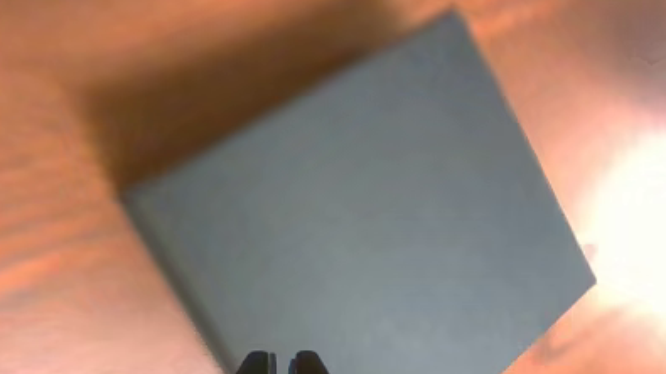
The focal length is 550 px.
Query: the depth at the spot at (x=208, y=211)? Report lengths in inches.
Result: Around 9.5 inches.
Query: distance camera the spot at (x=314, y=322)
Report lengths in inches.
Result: Around 10.2 inches.
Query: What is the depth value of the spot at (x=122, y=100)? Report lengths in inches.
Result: Around 12.1 inches.
